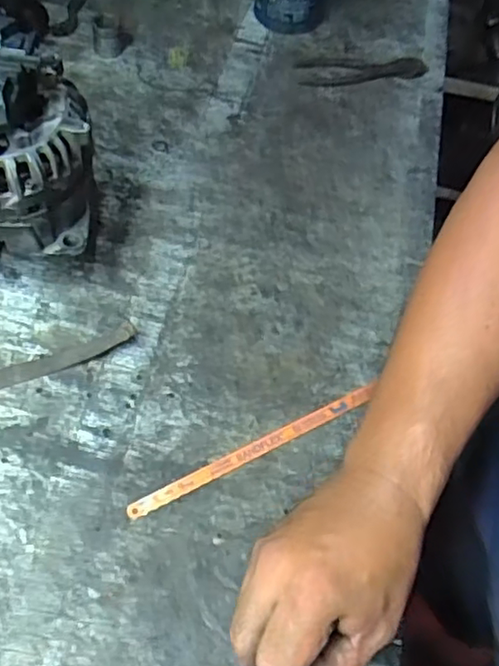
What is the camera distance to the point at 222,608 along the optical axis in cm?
45.9

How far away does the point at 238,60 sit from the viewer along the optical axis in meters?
0.81

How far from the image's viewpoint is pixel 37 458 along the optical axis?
49.9cm

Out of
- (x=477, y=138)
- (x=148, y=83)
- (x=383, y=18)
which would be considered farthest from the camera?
(x=477, y=138)

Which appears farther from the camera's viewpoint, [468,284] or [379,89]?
[379,89]

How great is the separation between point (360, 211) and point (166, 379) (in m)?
0.29

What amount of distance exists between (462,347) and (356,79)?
53.0 cm

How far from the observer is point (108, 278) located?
0.60 metres

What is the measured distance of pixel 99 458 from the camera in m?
0.51

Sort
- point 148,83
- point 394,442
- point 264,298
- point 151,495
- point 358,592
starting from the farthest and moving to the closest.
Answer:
1. point 148,83
2. point 264,298
3. point 151,495
4. point 394,442
5. point 358,592

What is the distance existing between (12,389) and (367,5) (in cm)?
74.4

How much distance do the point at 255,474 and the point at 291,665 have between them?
19.6cm

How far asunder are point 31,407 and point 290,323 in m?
0.25

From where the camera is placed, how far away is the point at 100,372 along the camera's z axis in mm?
547

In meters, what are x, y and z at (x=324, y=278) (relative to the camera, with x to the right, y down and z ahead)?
(0.074, -0.054, 0.633)

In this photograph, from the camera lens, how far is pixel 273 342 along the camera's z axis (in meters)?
0.59

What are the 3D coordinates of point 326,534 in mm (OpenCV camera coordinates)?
(42, 112, 357)

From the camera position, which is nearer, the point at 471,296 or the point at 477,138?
the point at 471,296

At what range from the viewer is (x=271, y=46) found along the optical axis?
2.748 feet

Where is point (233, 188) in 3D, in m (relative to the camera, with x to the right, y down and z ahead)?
(-0.018, -0.158, 0.690)

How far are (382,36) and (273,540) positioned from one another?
0.74 meters

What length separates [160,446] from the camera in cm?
51.7

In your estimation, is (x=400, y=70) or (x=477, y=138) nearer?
(x=400, y=70)
